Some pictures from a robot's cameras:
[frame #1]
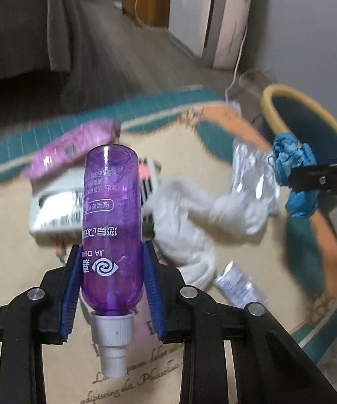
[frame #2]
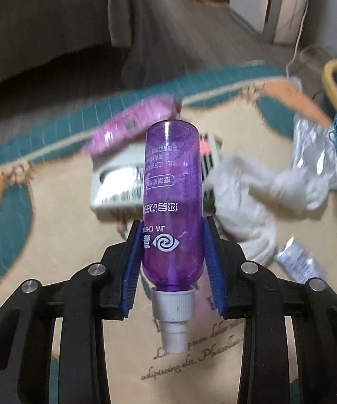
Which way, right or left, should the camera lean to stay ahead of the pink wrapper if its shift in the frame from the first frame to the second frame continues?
right
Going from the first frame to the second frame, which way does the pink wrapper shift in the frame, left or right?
right
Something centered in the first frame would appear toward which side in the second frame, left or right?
right
